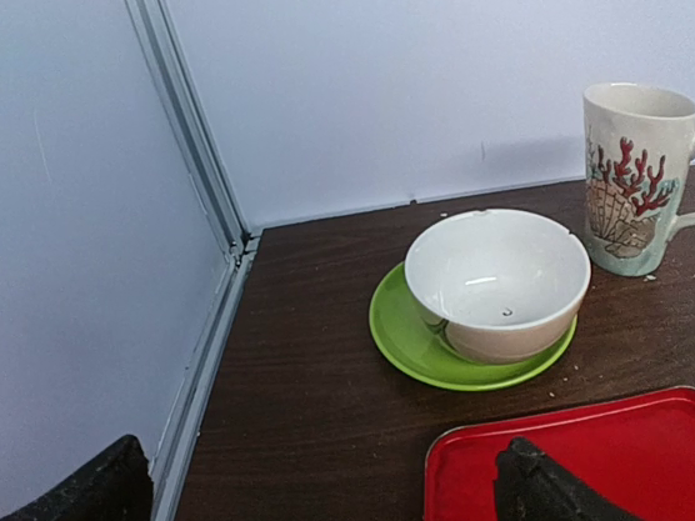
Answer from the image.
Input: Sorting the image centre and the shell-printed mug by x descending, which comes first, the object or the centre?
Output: the object
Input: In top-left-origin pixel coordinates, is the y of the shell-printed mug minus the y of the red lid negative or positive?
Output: negative
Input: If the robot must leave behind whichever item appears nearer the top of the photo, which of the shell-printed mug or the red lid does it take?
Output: the red lid
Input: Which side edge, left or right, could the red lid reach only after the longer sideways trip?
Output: left
